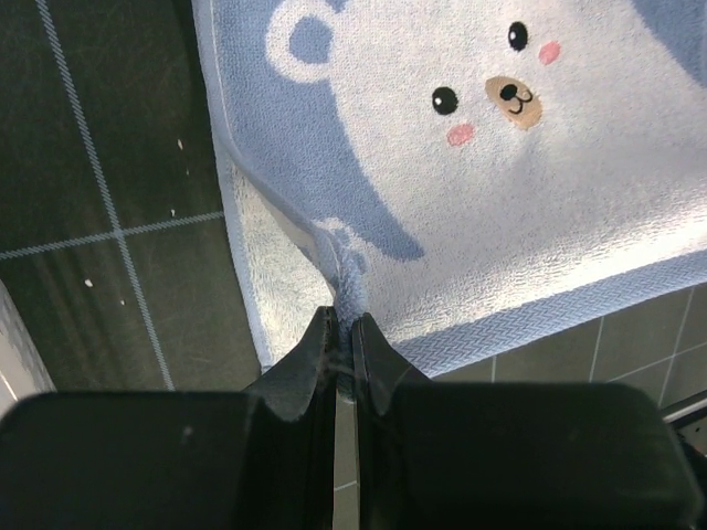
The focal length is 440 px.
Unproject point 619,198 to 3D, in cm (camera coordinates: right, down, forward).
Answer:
(11.4, -3.0, 18.5)

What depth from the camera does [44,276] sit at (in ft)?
0.629

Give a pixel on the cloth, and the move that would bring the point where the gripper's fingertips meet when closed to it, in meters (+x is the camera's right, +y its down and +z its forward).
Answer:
(475, 144), offset (0.055, -0.071, 0.035)

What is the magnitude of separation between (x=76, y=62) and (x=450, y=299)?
0.171m

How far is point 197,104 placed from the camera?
0.615ft

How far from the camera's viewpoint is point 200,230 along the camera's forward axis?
8.20 inches

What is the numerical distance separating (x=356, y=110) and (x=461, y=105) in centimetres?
4.5

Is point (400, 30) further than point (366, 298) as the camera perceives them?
Yes

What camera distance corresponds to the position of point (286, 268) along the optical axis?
0.733 ft

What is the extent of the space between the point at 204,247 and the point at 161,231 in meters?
0.021

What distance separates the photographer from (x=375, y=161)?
176 mm

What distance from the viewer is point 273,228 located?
0.212m

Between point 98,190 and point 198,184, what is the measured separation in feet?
0.135

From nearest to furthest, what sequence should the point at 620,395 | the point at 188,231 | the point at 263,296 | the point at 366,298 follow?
the point at 620,395, the point at 366,298, the point at 188,231, the point at 263,296

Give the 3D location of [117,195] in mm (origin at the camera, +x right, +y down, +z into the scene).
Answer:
(-105, -32, 190)

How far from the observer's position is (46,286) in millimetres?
194

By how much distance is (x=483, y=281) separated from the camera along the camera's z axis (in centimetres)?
16.4

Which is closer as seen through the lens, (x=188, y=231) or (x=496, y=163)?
(x=496, y=163)
